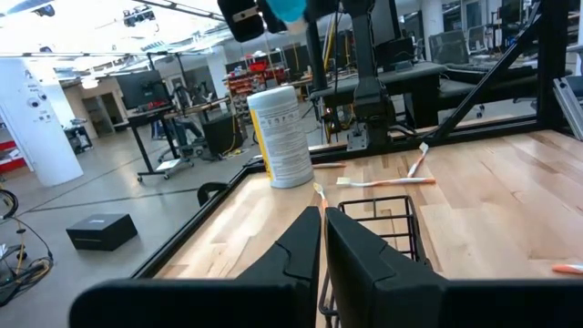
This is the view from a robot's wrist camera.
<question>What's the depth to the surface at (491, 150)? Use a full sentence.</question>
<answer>Relative to the camera, the surface at (491, 150) sits at a depth of 22.0 in.</answer>
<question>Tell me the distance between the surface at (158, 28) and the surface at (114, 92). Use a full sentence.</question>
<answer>The surface at (158, 28) and the surface at (114, 92) are 49.6 in apart.</answer>
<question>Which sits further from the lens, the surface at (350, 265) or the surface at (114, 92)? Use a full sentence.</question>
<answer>Comparing the surface at (114, 92) with the surface at (350, 265), the object at greater depth is the surface at (114, 92).</answer>
